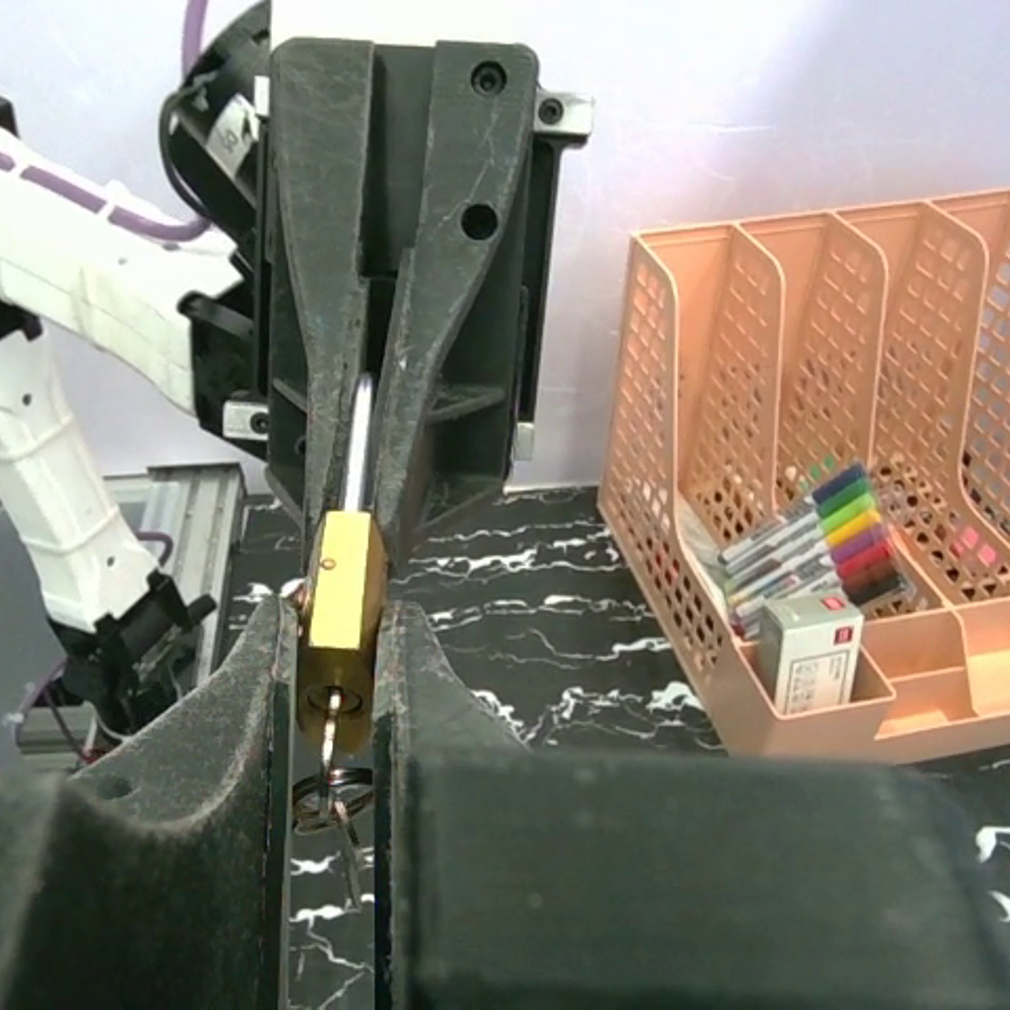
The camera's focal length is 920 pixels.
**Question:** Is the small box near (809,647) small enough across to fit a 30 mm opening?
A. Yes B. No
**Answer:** B

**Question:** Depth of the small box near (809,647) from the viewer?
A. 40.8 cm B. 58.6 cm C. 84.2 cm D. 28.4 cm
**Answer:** B

